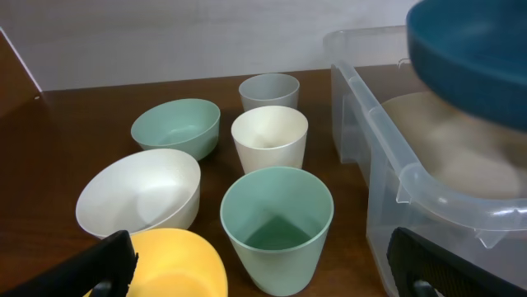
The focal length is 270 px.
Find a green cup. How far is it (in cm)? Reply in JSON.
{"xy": [277, 203], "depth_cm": 23.2}
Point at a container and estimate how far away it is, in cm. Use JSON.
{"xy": [476, 226], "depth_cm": 10.7}
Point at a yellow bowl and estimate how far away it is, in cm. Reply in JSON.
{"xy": [179, 271], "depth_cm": 23.3}
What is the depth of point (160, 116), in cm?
40.4
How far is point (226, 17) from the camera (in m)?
0.53
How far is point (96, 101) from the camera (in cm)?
55.4
